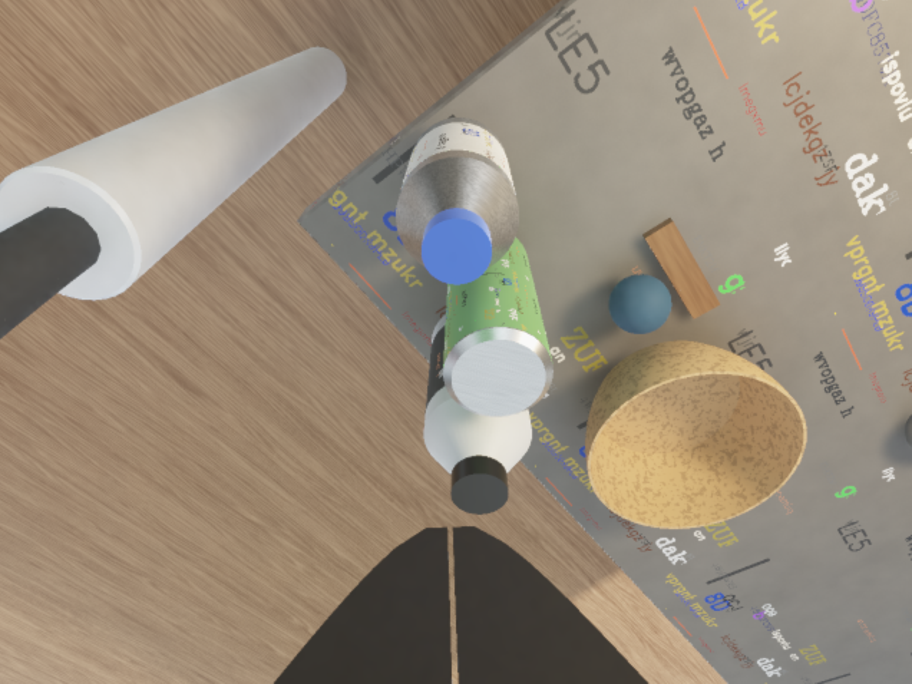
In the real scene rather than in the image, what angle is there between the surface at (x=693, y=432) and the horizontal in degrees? 0 degrees.
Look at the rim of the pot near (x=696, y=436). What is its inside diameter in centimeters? 14 centimeters.
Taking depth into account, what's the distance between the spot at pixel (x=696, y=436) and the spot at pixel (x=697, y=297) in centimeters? 13 centimeters.
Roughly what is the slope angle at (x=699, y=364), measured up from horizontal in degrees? 86 degrees.
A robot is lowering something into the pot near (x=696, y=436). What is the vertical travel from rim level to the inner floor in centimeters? 6 centimeters.
